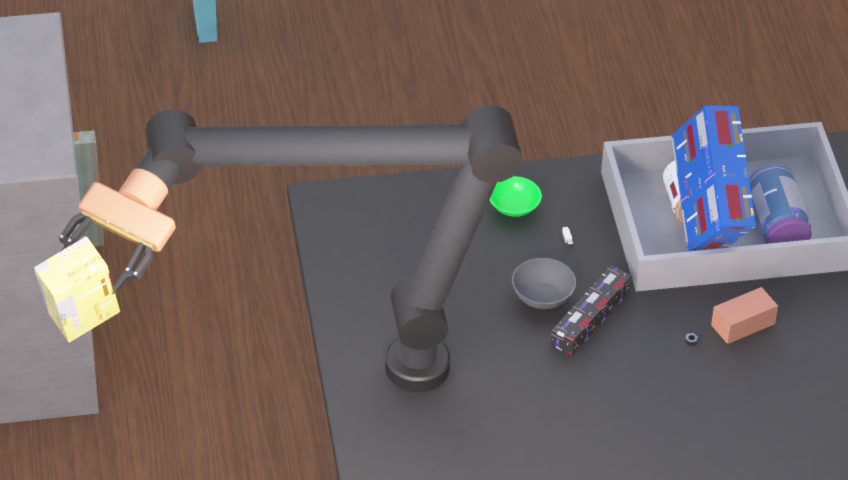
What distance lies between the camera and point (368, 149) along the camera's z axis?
174.85 inches

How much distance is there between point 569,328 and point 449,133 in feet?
1.74

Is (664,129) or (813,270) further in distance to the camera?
(664,129)

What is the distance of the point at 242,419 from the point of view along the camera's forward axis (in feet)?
19.32

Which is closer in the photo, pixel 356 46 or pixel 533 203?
pixel 533 203

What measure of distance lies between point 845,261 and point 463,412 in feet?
2.46

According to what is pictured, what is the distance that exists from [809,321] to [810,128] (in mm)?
417

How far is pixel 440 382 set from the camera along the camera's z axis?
472.3 centimetres

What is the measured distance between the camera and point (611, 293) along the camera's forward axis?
15.876 ft

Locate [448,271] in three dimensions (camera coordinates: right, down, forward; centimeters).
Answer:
(3.9, 5.1, 455.4)

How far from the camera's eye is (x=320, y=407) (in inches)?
233.01

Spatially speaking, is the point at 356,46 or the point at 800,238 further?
the point at 356,46

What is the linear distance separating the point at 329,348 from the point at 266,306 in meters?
1.35

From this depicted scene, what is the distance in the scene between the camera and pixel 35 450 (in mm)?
5818

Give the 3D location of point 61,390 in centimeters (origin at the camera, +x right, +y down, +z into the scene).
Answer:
(-74.5, 31.0, 582.0)

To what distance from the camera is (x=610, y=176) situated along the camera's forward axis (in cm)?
502.2

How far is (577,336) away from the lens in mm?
4767
